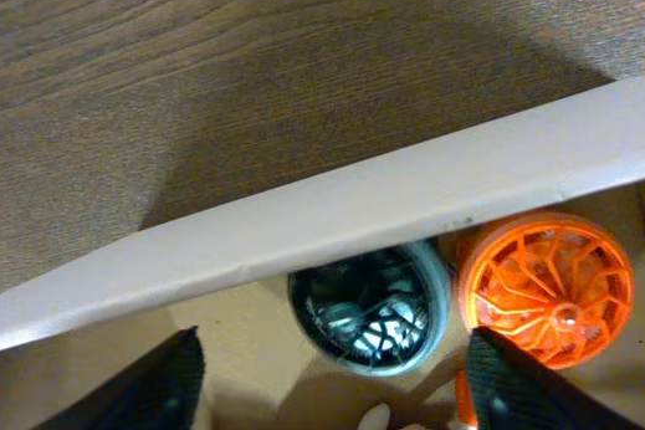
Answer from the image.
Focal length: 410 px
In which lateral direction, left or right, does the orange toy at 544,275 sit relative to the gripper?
Looks like right.

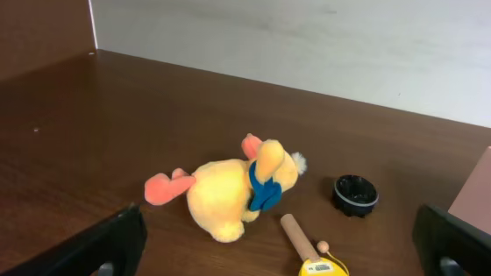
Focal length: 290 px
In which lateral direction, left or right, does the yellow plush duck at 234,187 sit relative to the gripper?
Looks like left.

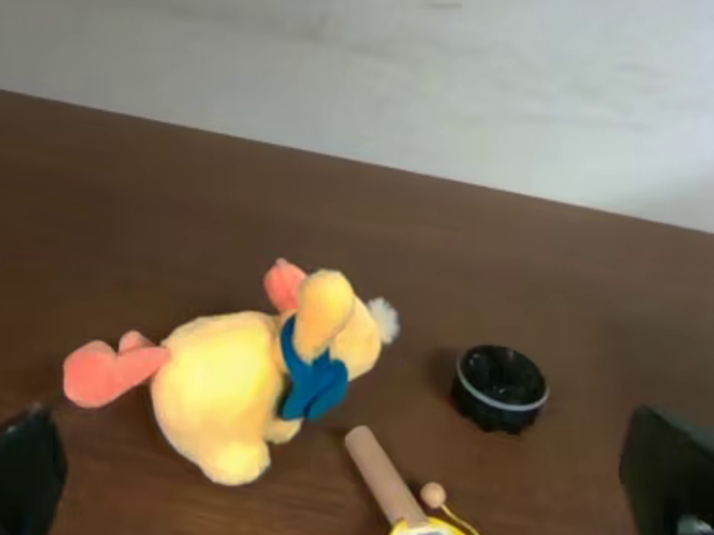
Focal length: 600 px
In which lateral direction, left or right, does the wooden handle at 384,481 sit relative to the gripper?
Looks like right.

